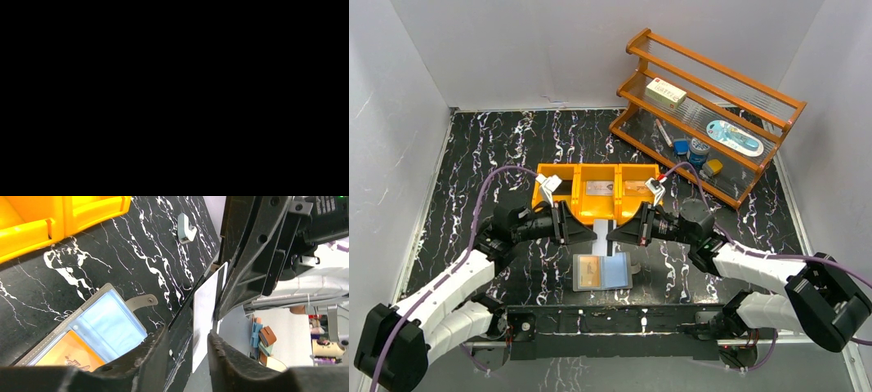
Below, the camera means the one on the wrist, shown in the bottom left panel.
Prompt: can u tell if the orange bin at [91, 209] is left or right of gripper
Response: left

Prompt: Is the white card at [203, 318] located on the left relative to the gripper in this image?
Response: no

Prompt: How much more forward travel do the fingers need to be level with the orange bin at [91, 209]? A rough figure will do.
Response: 16 centimetres

